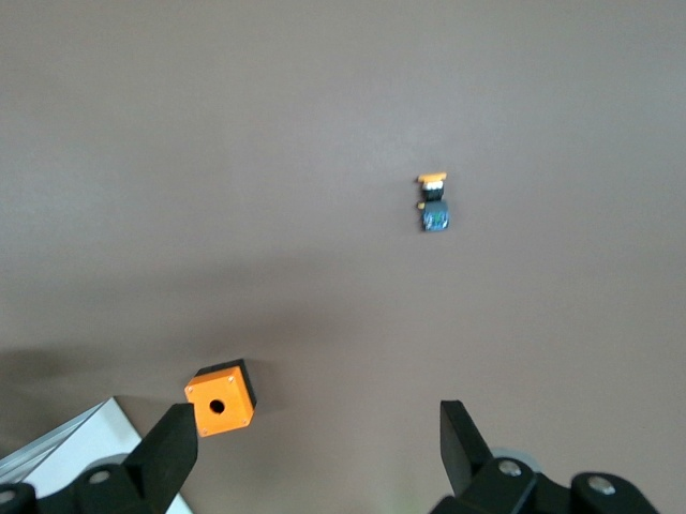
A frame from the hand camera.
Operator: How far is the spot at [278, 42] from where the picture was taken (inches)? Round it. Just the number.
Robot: 22
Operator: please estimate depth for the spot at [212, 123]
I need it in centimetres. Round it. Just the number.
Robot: 58
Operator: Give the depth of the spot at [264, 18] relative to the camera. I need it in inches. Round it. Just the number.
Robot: 22
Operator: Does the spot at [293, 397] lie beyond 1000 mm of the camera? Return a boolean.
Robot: false
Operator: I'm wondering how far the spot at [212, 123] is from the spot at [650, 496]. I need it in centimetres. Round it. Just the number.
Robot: 91
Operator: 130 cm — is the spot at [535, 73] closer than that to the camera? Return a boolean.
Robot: true
